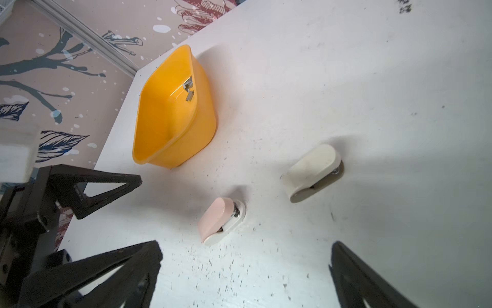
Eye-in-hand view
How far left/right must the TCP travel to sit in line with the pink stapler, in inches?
0.9 left
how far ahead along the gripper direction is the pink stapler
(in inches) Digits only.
3.4
